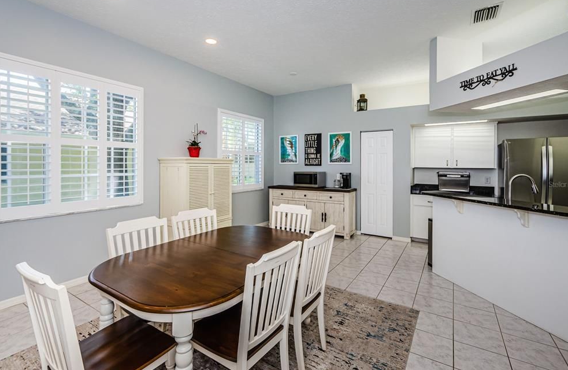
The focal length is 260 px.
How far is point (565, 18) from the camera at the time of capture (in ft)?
9.40

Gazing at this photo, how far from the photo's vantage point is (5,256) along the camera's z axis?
252 centimetres

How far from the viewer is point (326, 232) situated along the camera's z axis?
66.9 inches

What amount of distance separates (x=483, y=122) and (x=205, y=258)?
189 inches

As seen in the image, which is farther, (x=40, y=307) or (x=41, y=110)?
(x=41, y=110)

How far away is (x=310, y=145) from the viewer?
225 inches

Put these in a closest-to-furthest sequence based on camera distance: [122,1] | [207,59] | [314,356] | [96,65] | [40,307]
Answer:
[40,307]
[314,356]
[122,1]
[96,65]
[207,59]

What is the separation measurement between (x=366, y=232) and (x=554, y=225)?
317 centimetres

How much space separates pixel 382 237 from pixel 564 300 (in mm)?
3015

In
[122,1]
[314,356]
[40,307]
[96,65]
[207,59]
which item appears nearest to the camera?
[40,307]

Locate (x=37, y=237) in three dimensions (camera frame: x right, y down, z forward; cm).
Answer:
(-253, 54, 270)

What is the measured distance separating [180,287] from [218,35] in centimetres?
308

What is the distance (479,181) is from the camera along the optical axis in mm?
4569

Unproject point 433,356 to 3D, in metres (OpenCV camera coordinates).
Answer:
(1.08, 1.24, 1.87)

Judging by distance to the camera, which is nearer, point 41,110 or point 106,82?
point 41,110

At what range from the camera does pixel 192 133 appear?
4.22 meters

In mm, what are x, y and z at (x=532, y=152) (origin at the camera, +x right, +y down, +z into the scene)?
(3493, -452, 3636)

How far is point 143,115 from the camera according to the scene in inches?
140

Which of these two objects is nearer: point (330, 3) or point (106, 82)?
point (330, 3)

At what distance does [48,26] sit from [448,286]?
17.1 ft

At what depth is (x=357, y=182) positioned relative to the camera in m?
5.22

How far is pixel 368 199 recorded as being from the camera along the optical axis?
514 cm

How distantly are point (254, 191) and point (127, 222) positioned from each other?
367cm
